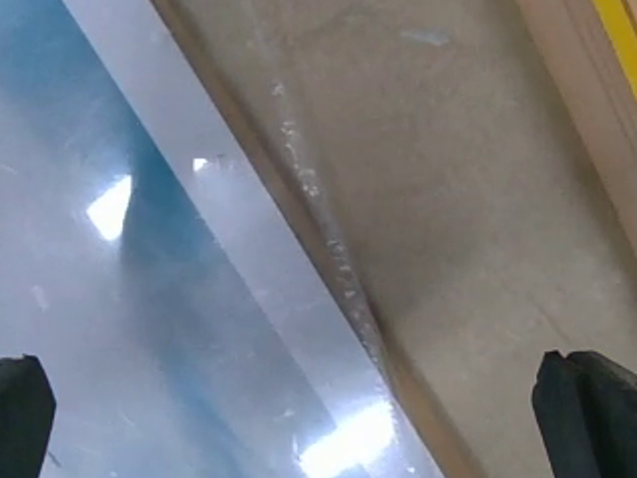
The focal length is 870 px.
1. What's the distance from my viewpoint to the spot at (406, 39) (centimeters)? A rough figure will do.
about 17 centimeters
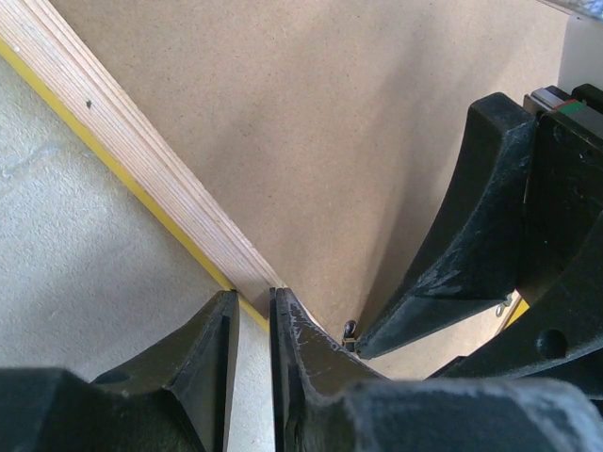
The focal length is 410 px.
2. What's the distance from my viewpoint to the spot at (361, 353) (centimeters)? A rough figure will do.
about 19 centimeters
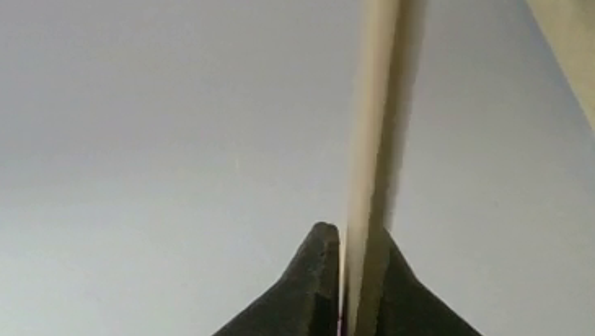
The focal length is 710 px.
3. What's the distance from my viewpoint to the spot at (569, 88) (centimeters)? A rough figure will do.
about 56 centimeters
